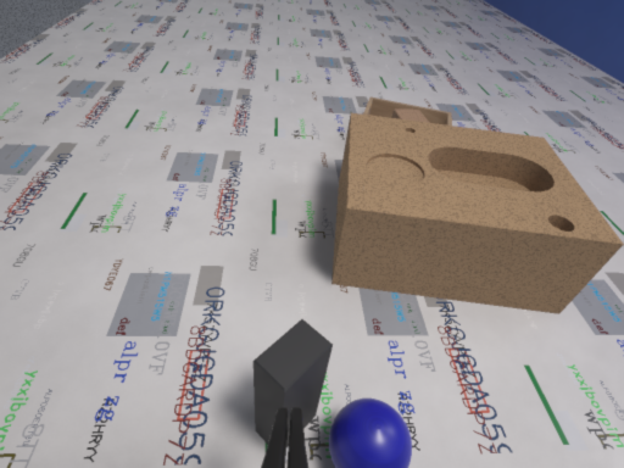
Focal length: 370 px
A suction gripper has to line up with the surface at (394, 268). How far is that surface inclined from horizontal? Around 90°.
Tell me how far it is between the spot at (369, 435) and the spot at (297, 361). Around 57 mm.
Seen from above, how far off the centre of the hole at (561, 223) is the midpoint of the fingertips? Around 227 mm.
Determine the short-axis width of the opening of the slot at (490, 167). Around 54 mm.
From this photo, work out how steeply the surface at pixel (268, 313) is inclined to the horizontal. Around 0°.
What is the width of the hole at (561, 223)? Around 17 mm.
